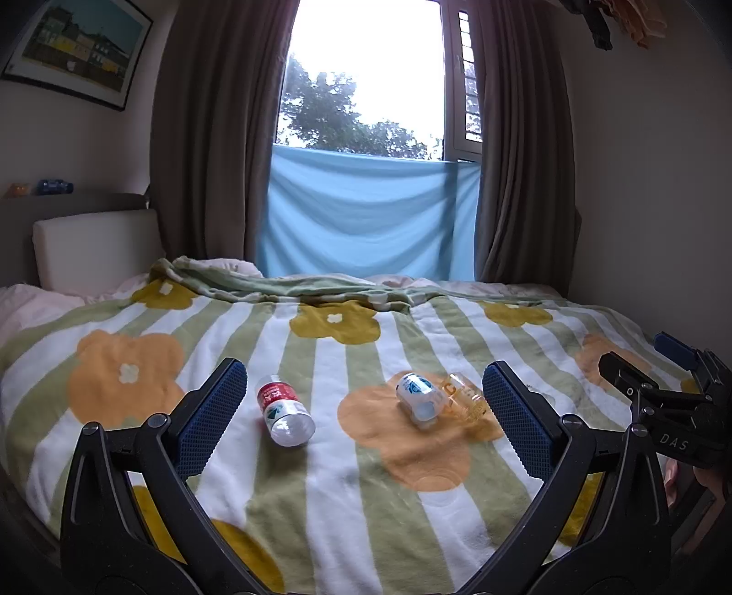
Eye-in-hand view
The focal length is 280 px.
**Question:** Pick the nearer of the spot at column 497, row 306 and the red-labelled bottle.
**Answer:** the red-labelled bottle

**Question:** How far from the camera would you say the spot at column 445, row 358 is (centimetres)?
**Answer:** roughly 59.7 cm

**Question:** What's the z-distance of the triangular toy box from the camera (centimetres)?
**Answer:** not in this picture

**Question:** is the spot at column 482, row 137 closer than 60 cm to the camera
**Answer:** no

